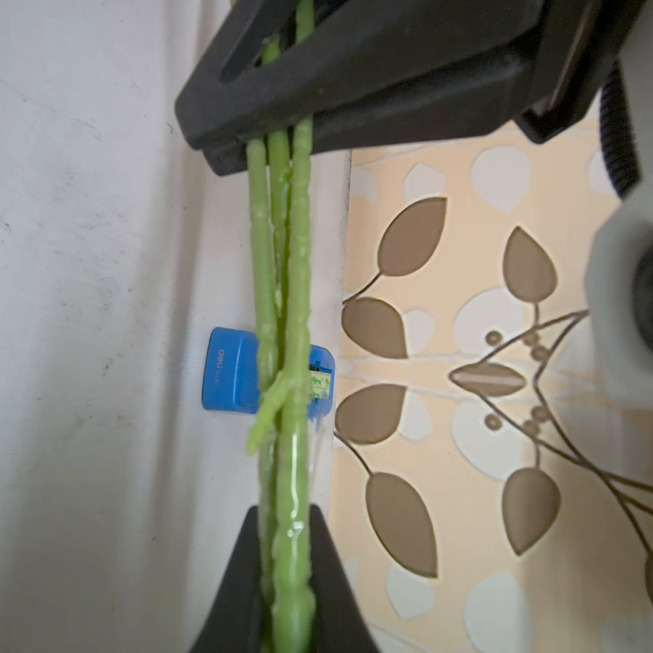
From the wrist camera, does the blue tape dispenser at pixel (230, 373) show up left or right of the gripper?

left

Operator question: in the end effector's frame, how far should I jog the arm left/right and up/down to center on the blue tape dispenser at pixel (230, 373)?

left by 34 mm, down by 47 mm

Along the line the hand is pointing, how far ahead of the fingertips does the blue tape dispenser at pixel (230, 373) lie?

around 135 mm

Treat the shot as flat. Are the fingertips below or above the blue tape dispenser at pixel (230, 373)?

below

